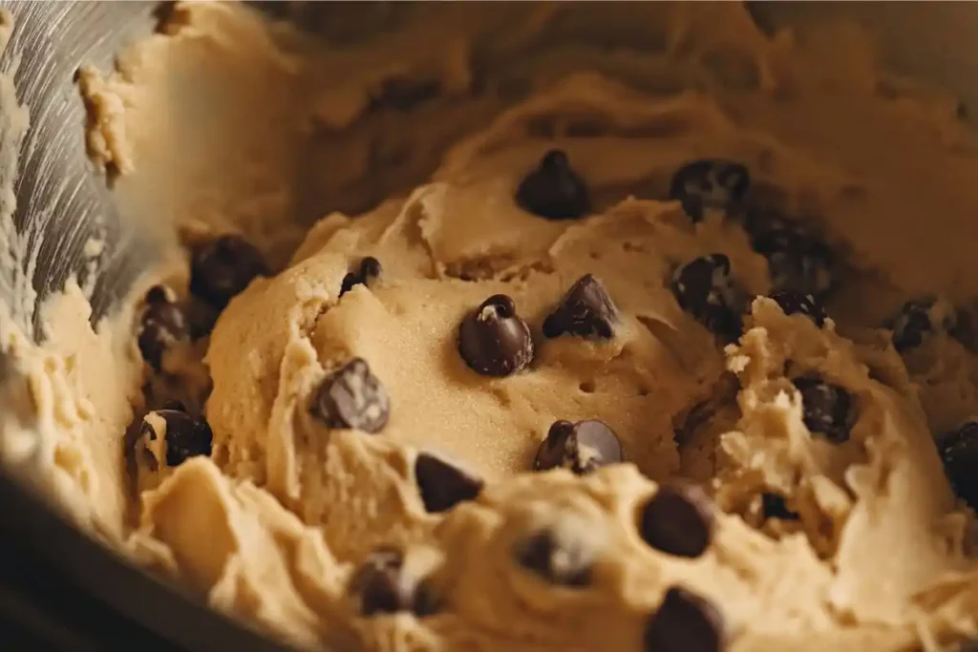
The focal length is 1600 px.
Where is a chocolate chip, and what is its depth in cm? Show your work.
Pixel: (579, 447)
Edge pixels: (537, 452), (619, 443)
Size in the image = √((619 - 537)² + (452 - 443)²) = 82 px
Physical size ≈ 1.1 cm
Distance = focal length · physical size / size in the image = 1600 · 1.1 / 82 = 21.5 cm
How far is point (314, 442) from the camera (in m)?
0.201
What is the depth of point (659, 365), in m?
0.221
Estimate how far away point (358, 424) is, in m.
0.201
